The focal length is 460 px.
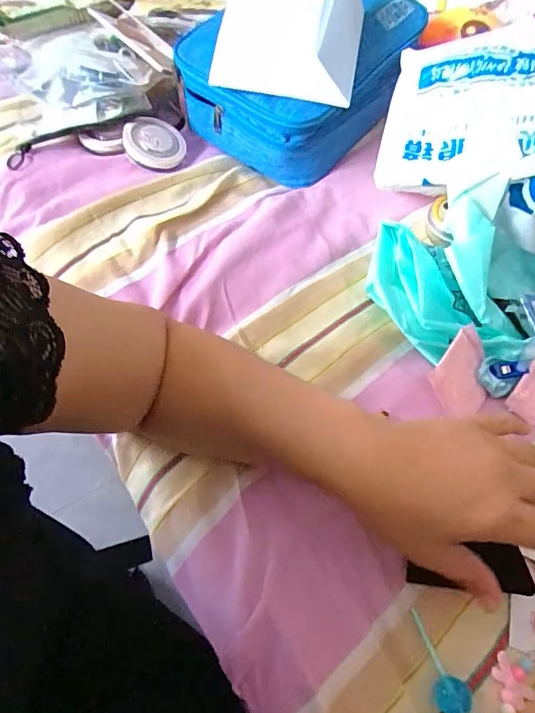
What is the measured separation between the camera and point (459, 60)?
1.360 ft

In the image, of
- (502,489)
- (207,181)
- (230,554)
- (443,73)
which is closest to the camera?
(502,489)

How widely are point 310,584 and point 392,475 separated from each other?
111mm

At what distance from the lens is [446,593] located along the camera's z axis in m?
0.300

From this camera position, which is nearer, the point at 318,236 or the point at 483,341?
the point at 483,341

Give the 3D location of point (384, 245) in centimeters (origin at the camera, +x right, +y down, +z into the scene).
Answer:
(10.8, -10.3, 42.4)

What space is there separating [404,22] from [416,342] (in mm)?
381

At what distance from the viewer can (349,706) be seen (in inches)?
10.60

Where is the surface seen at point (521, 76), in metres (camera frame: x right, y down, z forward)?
(0.215, -0.238, 0.390)

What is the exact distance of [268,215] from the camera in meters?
0.463

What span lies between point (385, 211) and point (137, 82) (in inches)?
12.74

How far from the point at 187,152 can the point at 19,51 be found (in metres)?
0.321

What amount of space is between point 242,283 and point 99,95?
0.327 m

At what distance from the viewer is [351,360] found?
38.8cm

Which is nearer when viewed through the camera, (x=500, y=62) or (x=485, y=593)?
(x=485, y=593)

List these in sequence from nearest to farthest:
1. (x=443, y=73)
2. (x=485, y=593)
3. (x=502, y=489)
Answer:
(x=502, y=489)
(x=485, y=593)
(x=443, y=73)

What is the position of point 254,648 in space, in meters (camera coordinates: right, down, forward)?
(-0.009, 0.187, 0.294)

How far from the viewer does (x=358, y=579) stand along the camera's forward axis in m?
0.303

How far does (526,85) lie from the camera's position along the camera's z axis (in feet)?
1.279

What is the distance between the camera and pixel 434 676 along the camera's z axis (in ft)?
0.909

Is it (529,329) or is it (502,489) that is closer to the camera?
(502,489)

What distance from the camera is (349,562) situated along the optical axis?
30.7 cm

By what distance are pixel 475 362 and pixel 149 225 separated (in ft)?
1.089
